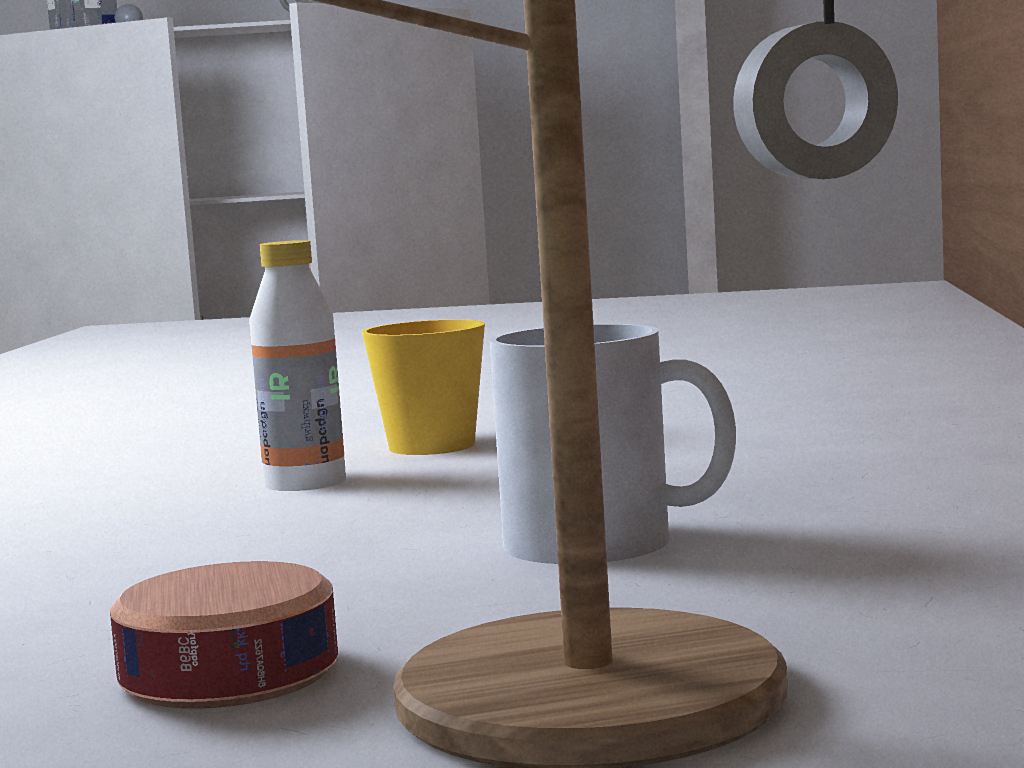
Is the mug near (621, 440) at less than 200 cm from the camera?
Yes.
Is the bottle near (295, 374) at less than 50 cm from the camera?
No.
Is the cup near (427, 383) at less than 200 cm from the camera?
Yes.
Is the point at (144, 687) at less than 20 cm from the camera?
No.
